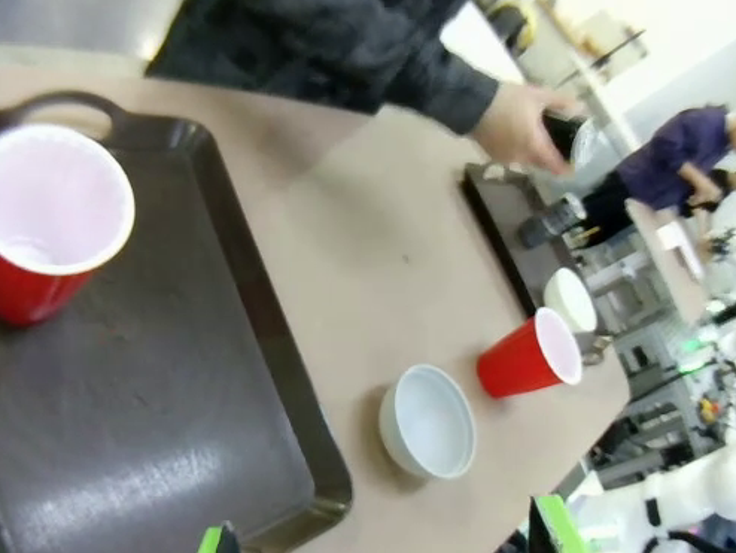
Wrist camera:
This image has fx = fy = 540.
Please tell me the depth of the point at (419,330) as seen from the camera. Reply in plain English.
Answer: Its depth is about 69.9 cm.
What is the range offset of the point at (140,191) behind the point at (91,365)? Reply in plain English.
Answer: Just about 9.1 cm.
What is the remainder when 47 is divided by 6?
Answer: Five
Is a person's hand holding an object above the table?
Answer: Yes, it is.
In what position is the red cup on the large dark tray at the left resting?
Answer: Upright
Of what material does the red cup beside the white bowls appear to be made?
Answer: The red cup appears to be made of plastic.
